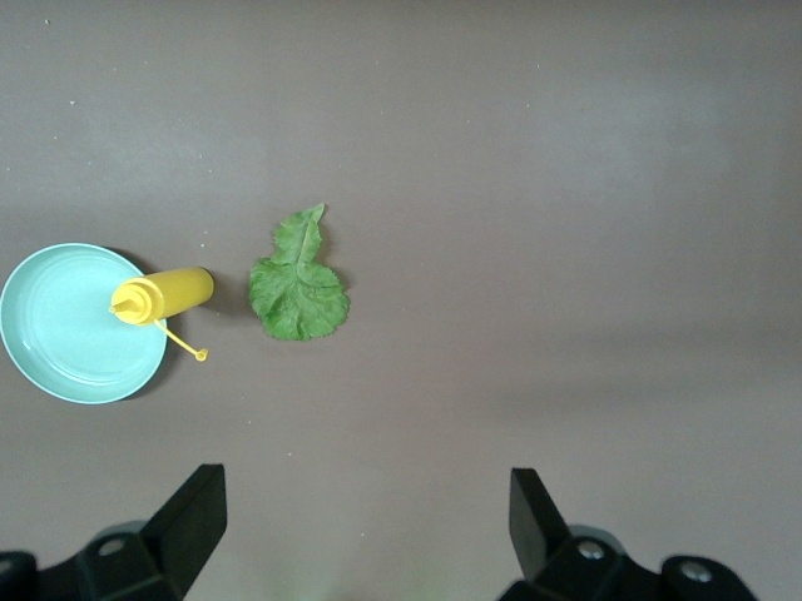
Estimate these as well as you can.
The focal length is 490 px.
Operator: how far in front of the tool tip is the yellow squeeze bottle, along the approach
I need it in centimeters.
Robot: 29.6 cm.
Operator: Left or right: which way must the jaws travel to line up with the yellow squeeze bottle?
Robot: Left.
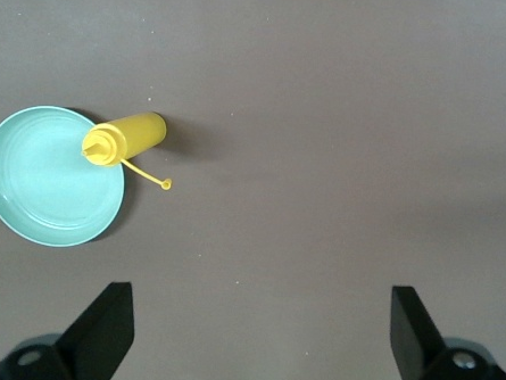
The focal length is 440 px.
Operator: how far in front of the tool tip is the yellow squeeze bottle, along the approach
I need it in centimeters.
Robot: 31.1 cm.
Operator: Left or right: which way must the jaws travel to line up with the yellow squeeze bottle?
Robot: Left.
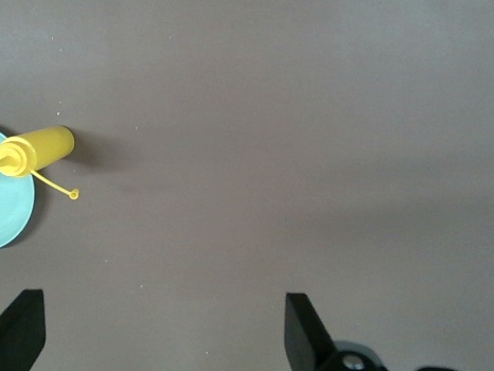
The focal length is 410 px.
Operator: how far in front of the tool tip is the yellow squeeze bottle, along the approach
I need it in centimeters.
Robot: 30.8 cm.
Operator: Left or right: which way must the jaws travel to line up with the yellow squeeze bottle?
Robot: Left.
